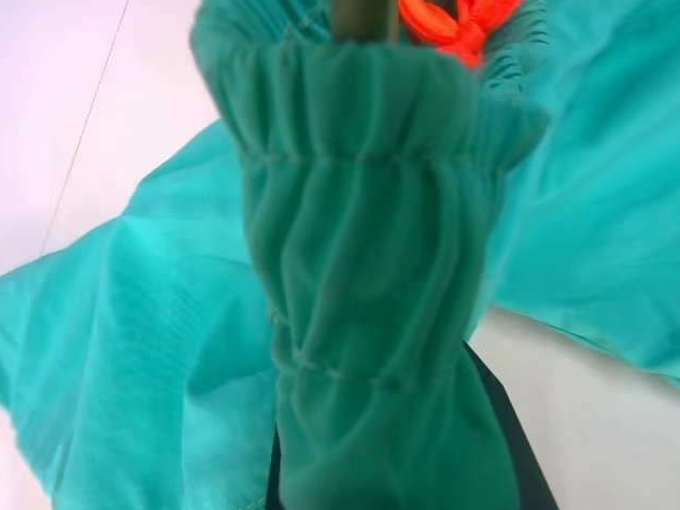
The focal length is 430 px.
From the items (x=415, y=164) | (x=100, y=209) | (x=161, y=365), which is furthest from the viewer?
(x=100, y=209)

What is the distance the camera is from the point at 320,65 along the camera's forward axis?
0.189 feet

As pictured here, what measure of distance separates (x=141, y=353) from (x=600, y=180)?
163mm

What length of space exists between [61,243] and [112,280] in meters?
0.113

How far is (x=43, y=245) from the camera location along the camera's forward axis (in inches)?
8.62

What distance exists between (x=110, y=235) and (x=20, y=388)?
0.208 feet

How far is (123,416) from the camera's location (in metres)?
0.122

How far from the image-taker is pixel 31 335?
0.488 feet

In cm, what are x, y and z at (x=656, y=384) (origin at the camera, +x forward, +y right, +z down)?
(13.3, 10.1, 4.2)

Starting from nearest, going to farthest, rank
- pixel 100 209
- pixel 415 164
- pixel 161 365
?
pixel 415 164 → pixel 161 365 → pixel 100 209

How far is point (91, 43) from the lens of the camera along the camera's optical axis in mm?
270

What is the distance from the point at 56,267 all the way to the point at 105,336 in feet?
0.161

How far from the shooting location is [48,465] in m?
0.129

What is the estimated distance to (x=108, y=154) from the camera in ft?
0.754

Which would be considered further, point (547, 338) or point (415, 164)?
point (547, 338)

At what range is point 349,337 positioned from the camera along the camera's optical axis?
61mm

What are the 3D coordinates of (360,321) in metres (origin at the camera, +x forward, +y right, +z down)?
(0.061, 0.003, 0.009)

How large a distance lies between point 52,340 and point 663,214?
215mm

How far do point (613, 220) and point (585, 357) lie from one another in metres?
0.050

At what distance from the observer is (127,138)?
0.757 ft

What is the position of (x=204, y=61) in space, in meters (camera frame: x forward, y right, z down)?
(0.068, -0.022, -0.031)

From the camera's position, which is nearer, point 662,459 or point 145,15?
point 662,459

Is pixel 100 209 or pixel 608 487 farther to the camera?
pixel 100 209
